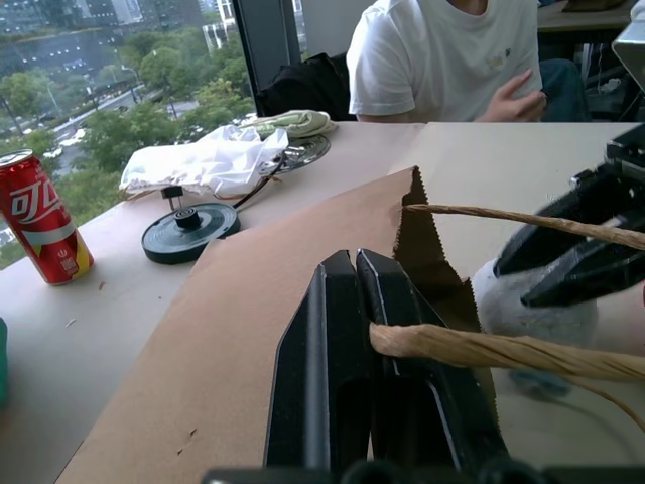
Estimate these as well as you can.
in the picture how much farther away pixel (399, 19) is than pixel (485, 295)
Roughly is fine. 579 millimetres
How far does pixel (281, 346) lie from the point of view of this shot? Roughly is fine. 66 millimetres
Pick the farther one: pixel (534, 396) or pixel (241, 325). pixel (534, 396)
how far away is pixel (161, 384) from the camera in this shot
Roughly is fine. 144 millimetres
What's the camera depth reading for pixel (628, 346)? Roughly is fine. 247 millimetres
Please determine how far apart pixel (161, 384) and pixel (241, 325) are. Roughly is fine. 36 millimetres
